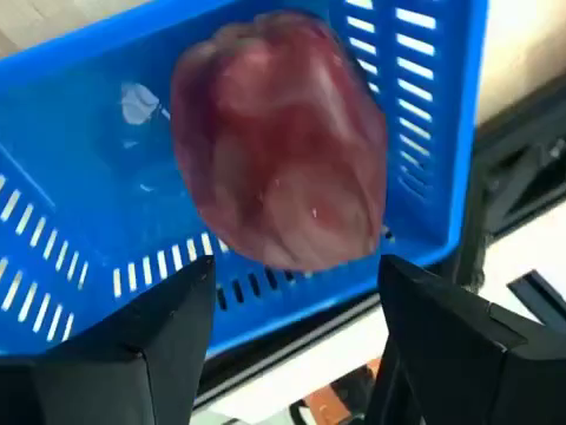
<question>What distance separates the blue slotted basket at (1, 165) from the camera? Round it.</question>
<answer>13 cm</answer>
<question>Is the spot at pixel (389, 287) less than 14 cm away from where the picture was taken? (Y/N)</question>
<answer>Y</answer>
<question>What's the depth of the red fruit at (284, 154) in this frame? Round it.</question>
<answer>11 cm</answer>
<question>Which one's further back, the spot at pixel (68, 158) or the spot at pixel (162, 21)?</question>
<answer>The spot at pixel (68, 158)</answer>
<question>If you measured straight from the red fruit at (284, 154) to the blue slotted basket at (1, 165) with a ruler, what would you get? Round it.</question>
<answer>11 cm</answer>
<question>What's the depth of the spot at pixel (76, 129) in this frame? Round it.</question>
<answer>14 cm</answer>
